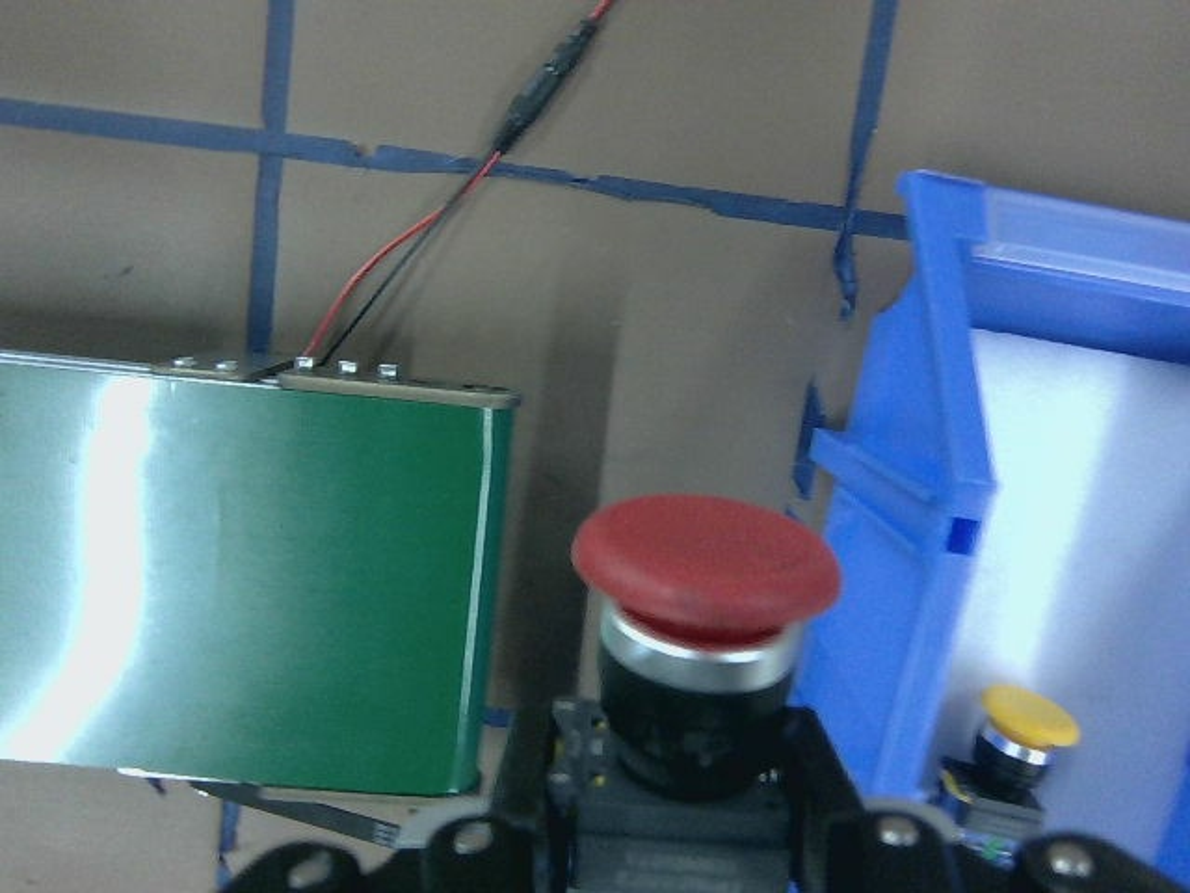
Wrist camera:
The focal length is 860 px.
Does the red-capped button at x=716, y=572 fit in 0.02 m of space side to side? Answer in JSON. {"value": false}
